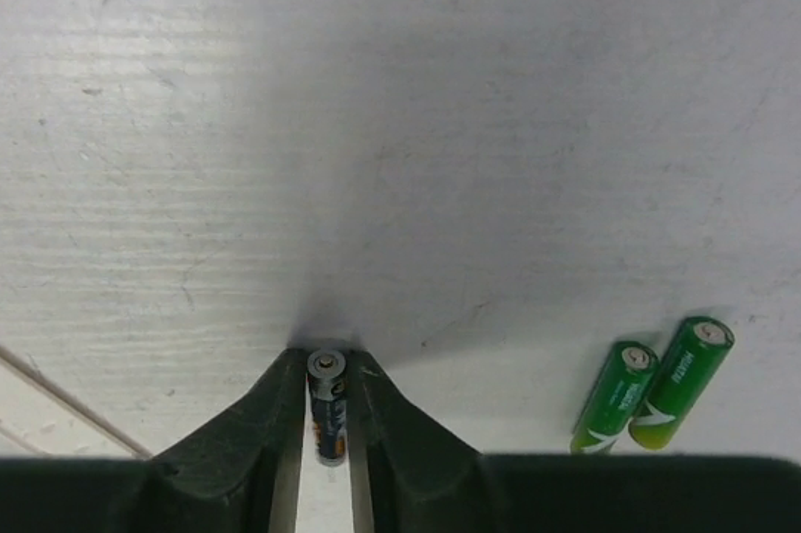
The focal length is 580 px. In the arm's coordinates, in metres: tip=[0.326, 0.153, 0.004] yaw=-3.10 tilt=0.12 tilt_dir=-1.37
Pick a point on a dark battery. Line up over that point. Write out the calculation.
Dark battery: at (327, 362)
Spot straight below the gripper: (323, 359)
Offset right in the image: about 0.001 m
Offset up in the image: about 0.005 m
Image right, in the arm's axes = (cos(yaw), sin(yaw)) = (cos(-3.10), sin(-3.10)) = (-0.999, -0.042)
Image up, in the arm's axes = (-sin(yaw), cos(yaw)) = (0.042, -0.999)
Move = offset right * image right + offset up * image up = 0.001 * (-0.999, -0.042) + 0.005 * (0.042, -0.999) = (-0.001, -0.005) m
Goal = tip + move = (0.326, 0.153) + (-0.001, -0.005) = (0.325, 0.148) m
Length of the move = sqrt((-0.001)^2 + (-0.005)^2) = 0.005 m
Already lined up (within 0.02 m)? 0.005 < 0.02, so yes
